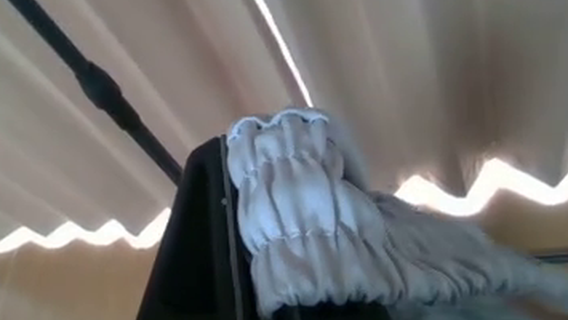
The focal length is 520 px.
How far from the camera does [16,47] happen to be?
90.6 centimetres

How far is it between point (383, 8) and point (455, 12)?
0.11m

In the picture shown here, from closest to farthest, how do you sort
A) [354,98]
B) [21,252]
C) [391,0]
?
[391,0], [354,98], [21,252]

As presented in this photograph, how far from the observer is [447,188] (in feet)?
4.08

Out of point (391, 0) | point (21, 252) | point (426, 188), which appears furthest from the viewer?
point (21, 252)

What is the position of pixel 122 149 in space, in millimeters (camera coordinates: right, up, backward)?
(-375, 24, -1166)

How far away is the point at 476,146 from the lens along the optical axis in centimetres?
114.1

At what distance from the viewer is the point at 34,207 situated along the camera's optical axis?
4.660ft

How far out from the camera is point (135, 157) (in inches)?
46.98

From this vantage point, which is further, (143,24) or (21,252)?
(21,252)

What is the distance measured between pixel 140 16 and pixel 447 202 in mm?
809

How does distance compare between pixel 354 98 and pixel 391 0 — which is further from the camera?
pixel 354 98

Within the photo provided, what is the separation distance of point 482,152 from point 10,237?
54.85 inches

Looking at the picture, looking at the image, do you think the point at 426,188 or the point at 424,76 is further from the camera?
the point at 426,188

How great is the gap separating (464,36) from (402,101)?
0.17 metres

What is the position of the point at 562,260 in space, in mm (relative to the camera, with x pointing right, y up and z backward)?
(542, -201, -1124)

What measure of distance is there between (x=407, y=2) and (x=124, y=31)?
44.1cm

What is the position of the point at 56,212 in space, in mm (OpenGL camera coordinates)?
(-660, -151, -1429)

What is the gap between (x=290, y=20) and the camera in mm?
849

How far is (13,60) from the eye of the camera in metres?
0.94

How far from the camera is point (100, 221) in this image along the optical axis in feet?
4.79

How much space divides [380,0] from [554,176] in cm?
59.4

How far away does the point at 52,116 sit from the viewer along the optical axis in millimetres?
1075
